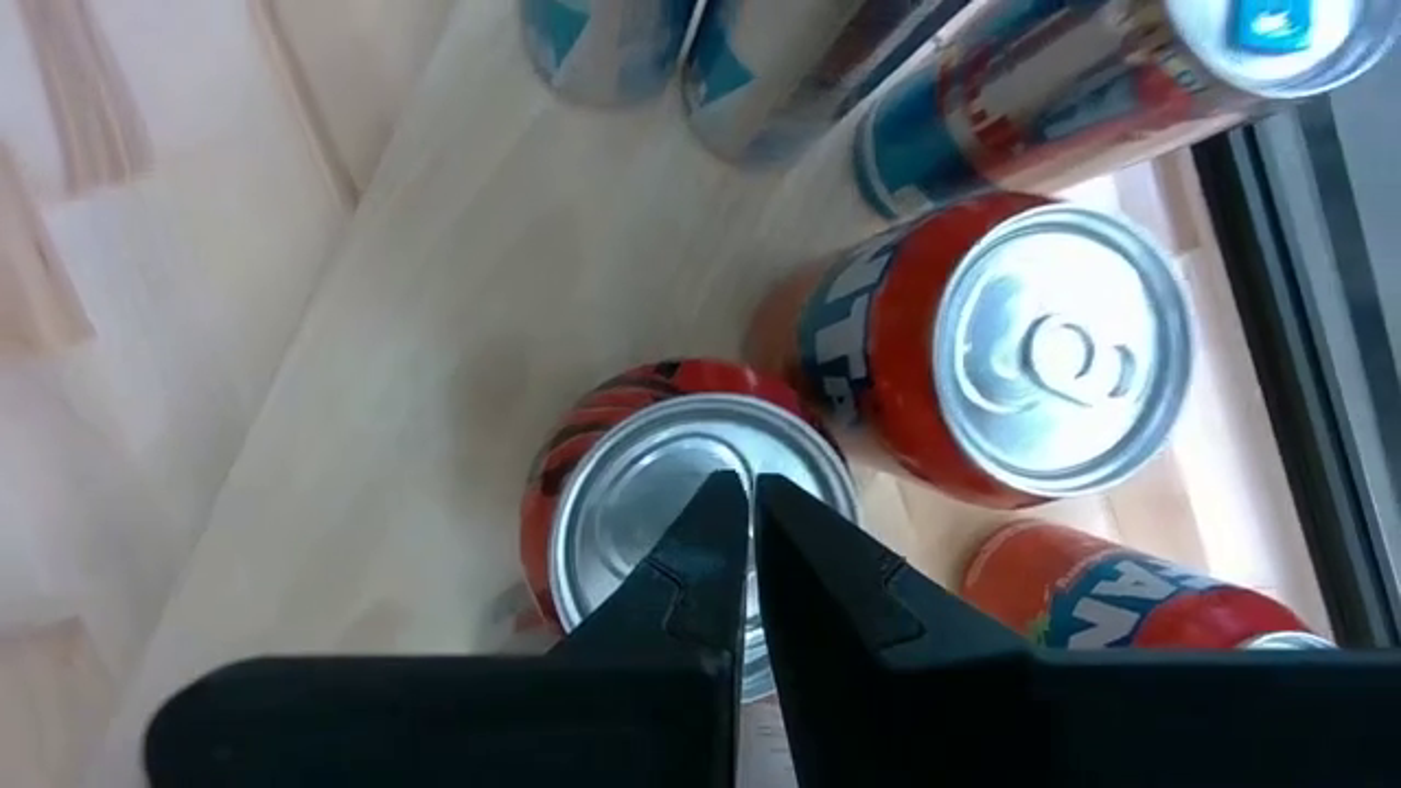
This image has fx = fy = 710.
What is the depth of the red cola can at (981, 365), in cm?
13.7
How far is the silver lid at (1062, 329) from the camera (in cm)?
13.3
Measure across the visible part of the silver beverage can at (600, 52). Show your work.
True span ≈ 4.7 cm
Opposite edges: (528, 52), (679, 52)
Apparent span = 679 − 528 = 151 px
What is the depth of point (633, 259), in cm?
24.0
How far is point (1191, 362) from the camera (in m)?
0.14
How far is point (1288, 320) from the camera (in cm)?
31.3
